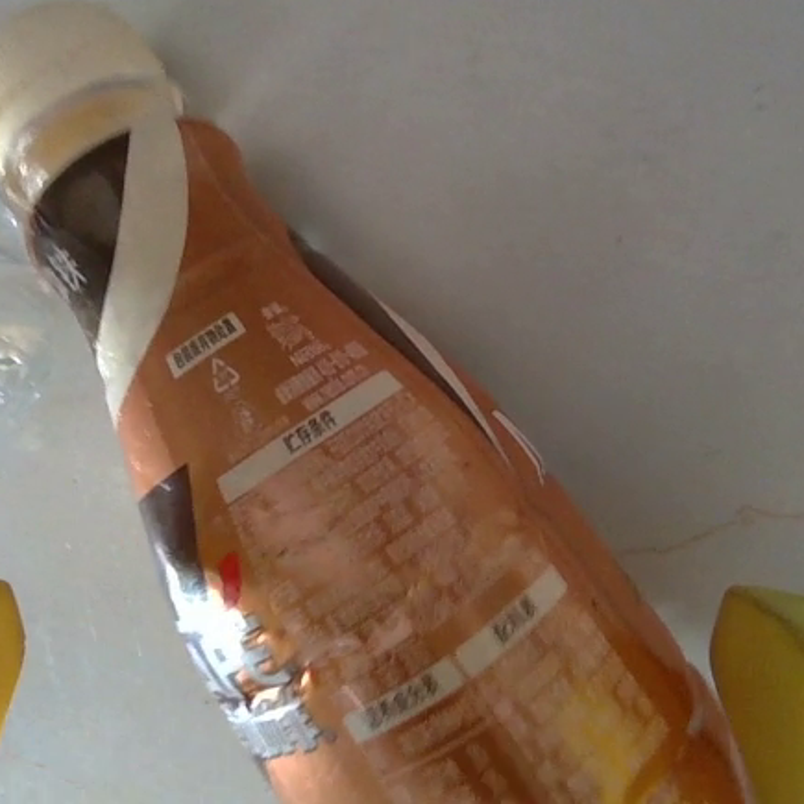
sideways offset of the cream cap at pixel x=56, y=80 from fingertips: Left: 1.8 in
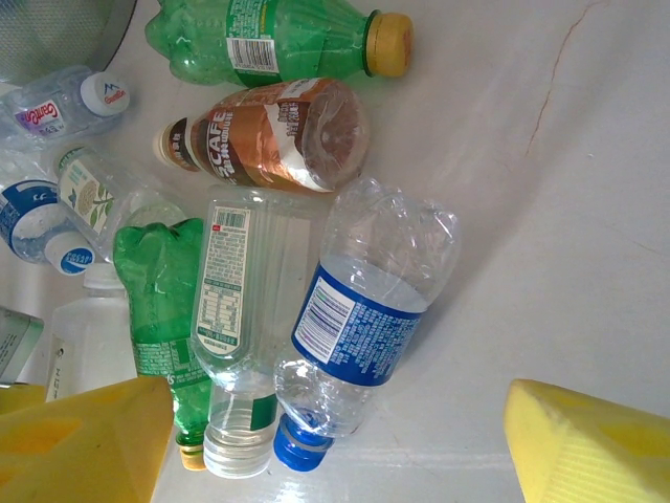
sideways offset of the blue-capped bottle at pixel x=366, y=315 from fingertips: Right: 0.5 in
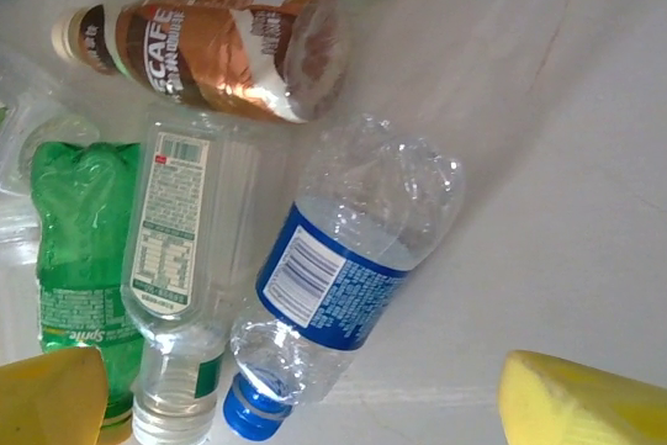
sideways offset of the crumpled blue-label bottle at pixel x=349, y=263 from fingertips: Right: 0.7 in
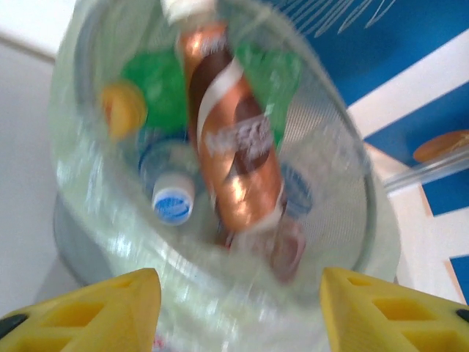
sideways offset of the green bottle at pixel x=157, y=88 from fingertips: Left: 2.1 in
